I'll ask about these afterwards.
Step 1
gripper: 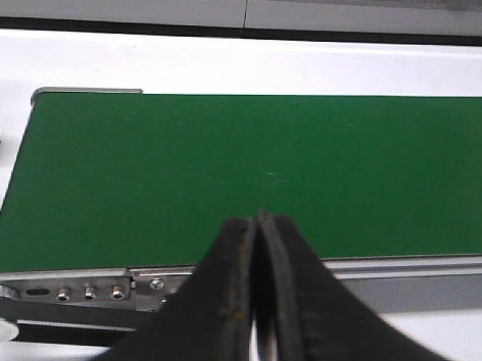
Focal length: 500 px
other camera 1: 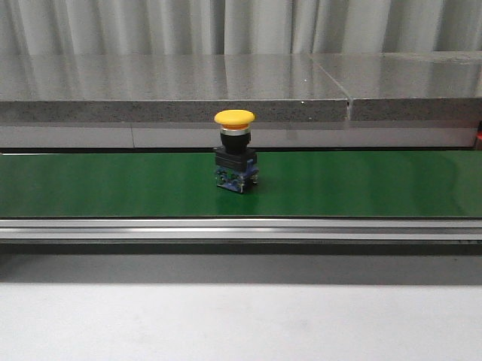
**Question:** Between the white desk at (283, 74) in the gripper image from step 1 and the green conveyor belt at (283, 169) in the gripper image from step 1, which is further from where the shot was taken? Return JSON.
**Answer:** {"value": "white desk"}

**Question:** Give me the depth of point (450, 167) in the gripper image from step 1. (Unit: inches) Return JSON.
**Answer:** {"value_in": 14.3}

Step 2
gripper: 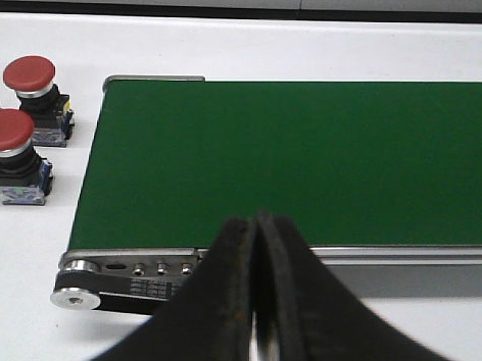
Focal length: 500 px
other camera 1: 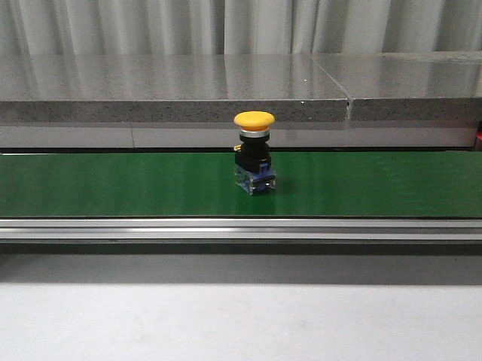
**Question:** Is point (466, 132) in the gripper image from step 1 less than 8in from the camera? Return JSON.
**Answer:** {"value": false}

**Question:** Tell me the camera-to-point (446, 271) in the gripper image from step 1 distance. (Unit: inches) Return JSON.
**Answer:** {"value_in": 12.6}

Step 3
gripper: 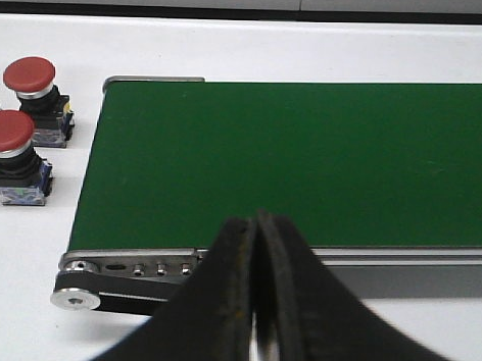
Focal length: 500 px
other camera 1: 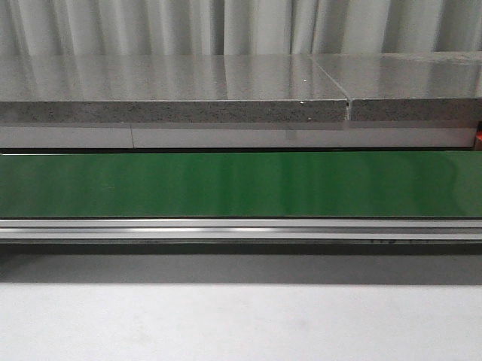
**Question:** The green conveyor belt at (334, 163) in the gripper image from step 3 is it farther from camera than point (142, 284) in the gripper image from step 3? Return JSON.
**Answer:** {"value": true}

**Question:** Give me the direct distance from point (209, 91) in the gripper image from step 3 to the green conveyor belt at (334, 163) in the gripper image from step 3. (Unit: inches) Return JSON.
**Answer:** {"value_in": 4.5}

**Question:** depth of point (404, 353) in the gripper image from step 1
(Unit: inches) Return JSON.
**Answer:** {"value_in": 2.4}

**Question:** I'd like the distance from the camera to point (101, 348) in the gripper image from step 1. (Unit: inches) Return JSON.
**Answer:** {"value_in": 12.9}

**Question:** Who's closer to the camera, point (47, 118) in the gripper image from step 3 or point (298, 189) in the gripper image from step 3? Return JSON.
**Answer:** {"value": "point (298, 189) in the gripper image from step 3"}

